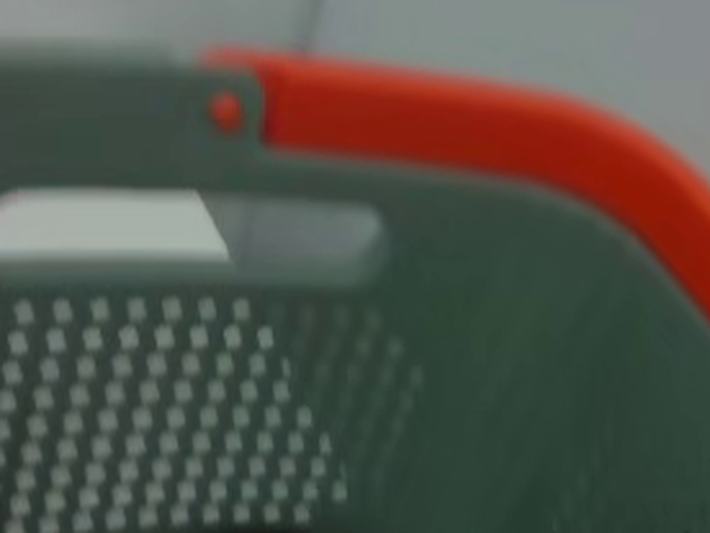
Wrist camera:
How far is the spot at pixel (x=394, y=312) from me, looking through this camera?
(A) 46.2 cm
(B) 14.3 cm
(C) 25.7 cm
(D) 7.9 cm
A
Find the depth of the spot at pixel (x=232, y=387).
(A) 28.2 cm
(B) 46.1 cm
B
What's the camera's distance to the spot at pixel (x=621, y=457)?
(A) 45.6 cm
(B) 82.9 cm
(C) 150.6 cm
A
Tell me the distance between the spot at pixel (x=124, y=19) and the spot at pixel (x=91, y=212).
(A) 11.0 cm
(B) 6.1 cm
A
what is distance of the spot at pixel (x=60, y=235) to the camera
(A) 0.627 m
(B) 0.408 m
A
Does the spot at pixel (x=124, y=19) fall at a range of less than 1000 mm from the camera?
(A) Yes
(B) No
A
